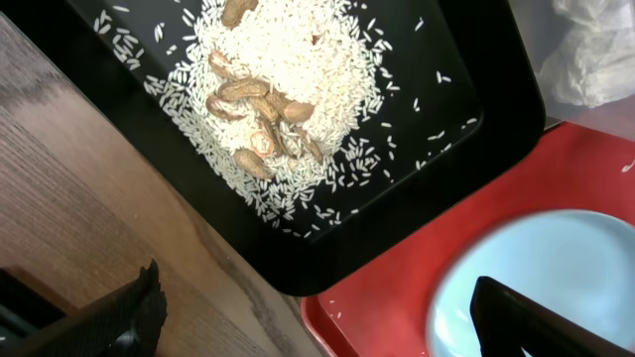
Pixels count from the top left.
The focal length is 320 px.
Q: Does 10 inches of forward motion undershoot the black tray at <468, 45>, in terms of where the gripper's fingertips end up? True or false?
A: False
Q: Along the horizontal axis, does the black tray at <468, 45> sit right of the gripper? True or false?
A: True
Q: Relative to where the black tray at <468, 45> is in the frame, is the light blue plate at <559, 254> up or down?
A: Down
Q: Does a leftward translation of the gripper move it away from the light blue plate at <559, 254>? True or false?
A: True
